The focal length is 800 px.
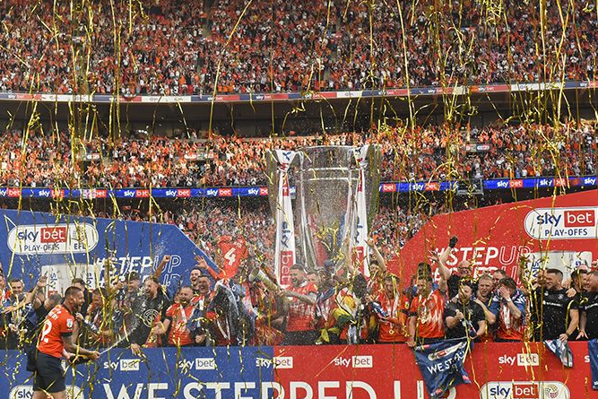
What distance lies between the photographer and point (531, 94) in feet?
15.5

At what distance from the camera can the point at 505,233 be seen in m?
10.6

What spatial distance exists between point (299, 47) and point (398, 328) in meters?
23.9

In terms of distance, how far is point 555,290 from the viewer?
8.01 metres

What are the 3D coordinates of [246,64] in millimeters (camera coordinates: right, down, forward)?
(-2039, -5217, 30914)

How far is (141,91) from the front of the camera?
1195 inches

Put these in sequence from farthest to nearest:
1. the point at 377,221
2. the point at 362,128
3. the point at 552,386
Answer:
the point at 362,128, the point at 377,221, the point at 552,386

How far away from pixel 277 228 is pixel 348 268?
6.56ft

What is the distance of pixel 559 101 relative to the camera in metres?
4.31

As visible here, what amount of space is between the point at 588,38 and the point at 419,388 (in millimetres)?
24437

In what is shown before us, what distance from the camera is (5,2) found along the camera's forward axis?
108ft

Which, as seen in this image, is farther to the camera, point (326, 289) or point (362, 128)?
point (362, 128)

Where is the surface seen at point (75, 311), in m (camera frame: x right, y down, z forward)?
(-2.23, 1.12, 7.98)

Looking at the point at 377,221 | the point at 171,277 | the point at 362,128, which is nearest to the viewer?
the point at 171,277

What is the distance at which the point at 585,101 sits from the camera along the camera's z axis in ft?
98.7

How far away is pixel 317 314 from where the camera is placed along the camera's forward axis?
27.6 ft

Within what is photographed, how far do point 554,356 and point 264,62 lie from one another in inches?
961

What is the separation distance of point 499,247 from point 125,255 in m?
5.07

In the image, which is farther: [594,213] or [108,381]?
[594,213]

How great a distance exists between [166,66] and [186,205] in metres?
5.59

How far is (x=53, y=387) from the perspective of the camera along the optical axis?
712 cm

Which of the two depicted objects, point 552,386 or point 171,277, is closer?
point 552,386

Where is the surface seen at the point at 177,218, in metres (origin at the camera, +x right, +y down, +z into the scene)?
(-4.42, 0.69, 29.17)
